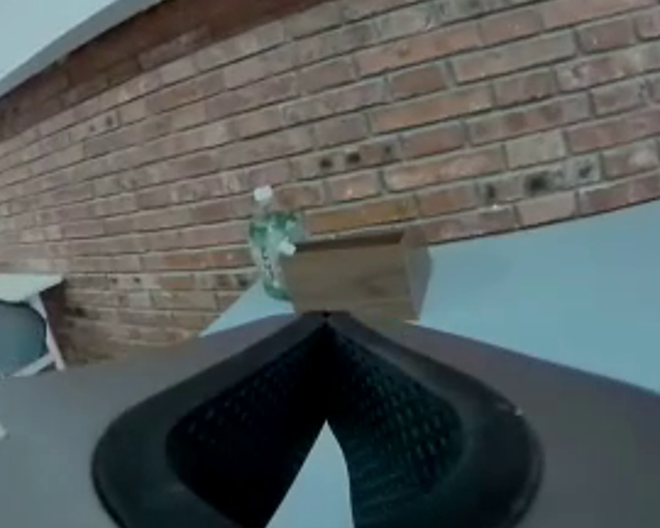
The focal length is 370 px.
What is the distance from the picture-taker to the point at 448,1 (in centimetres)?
52.5

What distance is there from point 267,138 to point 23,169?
3.434 ft

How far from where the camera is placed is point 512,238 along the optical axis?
2.145ft

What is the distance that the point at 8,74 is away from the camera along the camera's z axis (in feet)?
2.557

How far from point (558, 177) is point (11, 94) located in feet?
5.530

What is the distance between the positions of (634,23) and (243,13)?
786 millimetres

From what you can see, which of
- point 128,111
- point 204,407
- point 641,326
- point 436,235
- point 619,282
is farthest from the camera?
point 128,111

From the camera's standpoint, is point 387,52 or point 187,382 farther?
point 387,52

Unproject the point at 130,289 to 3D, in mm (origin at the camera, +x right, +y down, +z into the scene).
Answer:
(-602, 105, 1084)

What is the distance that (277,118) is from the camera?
0.720 meters

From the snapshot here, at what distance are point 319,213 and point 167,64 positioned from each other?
51.7cm

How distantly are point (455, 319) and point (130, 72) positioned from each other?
0.923m

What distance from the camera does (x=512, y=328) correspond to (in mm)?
446

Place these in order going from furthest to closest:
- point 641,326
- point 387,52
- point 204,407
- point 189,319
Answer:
point 189,319 → point 387,52 → point 641,326 → point 204,407

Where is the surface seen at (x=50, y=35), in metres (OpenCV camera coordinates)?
(-0.732, -0.523, 0.671)

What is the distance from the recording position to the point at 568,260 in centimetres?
52.5

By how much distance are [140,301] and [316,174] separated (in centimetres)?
71.4

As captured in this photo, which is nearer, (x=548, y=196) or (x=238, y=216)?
(x=548, y=196)

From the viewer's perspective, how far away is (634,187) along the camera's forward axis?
1.872ft

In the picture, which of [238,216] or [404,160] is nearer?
[404,160]

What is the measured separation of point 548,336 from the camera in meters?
0.409

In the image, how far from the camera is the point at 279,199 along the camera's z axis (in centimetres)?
79.6

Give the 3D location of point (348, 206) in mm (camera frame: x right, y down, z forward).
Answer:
(38, -115, 753)
